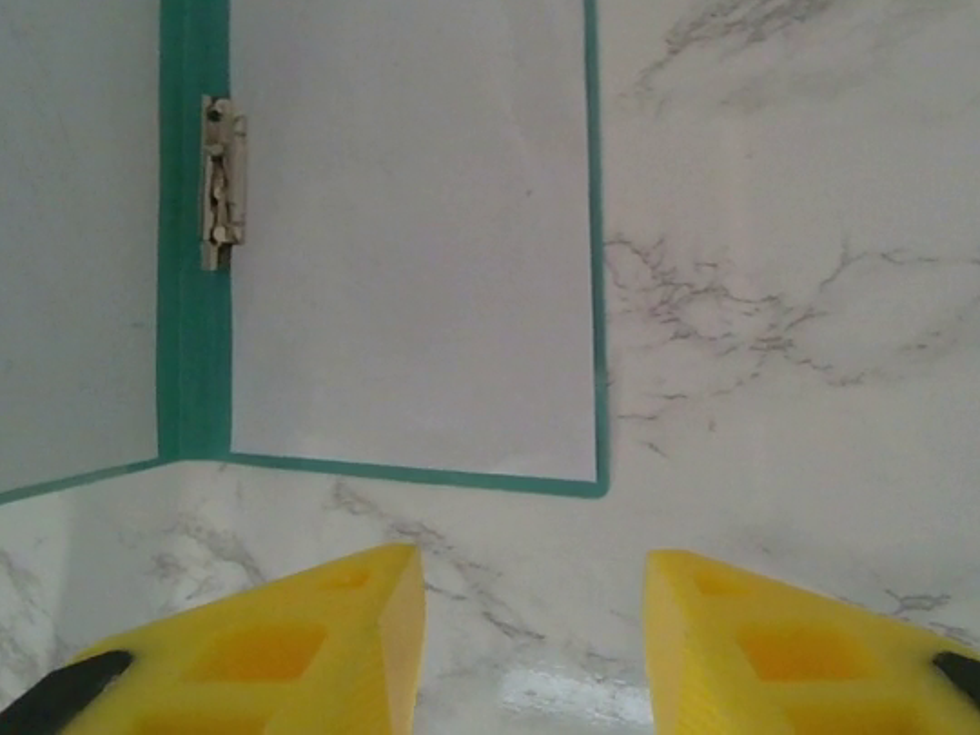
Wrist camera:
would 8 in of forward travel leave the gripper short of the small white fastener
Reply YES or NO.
YES.
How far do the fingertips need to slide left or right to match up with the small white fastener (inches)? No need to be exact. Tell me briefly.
Around 7 in left.
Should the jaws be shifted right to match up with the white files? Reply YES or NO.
NO.
